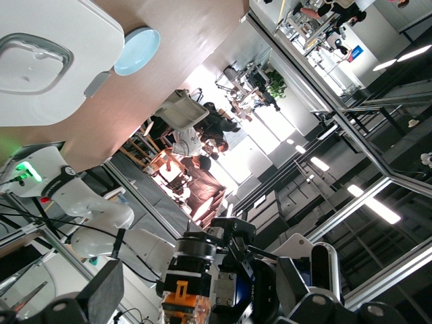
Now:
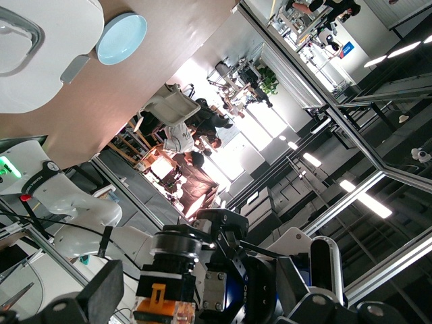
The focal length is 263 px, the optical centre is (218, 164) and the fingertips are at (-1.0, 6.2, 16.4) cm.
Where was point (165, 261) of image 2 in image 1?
[187, 262]
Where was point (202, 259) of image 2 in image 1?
[216, 261]
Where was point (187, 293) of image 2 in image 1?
[205, 289]
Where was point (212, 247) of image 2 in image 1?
[224, 251]
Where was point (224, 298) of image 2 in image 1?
[234, 295]
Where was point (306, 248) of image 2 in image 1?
[307, 252]
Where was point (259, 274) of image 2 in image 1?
[265, 275]
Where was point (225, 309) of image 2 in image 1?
[235, 305]
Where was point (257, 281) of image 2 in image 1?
[263, 282]
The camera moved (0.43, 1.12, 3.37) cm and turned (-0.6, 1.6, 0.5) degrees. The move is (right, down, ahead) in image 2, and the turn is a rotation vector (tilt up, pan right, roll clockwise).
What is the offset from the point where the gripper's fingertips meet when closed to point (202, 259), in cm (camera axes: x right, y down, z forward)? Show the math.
In image 1: (216, 261)
Lens distortion: small
Corrected for the turn = (216, 261) rotated by (0.6, -1.6, -0.5) degrees = (210, 258)
Disparity in x = 210 - 202 = 8 px, too small to triangulate
Estimated depth ≈ 22.7 cm
Right of the camera = (x - centre x) * depth / focal length = (202 - 218) * 22.7 / 263 = -1.4 cm
Down from the camera = (y - centre y) * depth / focal length = (259 - 164) * 22.7 / 263 = 8.2 cm
Offset = (right, down, depth) - fingertips = (-1.4, 8.2, 22.7) - (-1.0, 6.2, 16.4) = (-0.4, 2.0, 6.3) cm
Between the fingers? no
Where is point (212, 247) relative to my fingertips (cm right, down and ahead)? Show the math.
In image 1: (224, 251)
Lens distortion: small
Corrected for the turn = (224, 251) rotated by (0.6, -1.6, -0.5) degrees = (217, 248)
Disparity in x = 217 - 212 = 5 px, too small to triangulate
Estimated depth ≈ 23.1 cm
Right of the camera = (x - centre x) * depth / focal length = (212 - 218) * 23.1 / 263 = -0.5 cm
Down from the camera = (y - centre y) * depth / focal length = (247 - 164) * 23.1 / 263 = 7.3 cm
Offset = (right, down, depth) - fingertips = (-0.5, 7.3, 23.1) - (-1.0, 6.2, 16.4) = (0.5, 1.1, 6.7) cm
Between the fingers? no
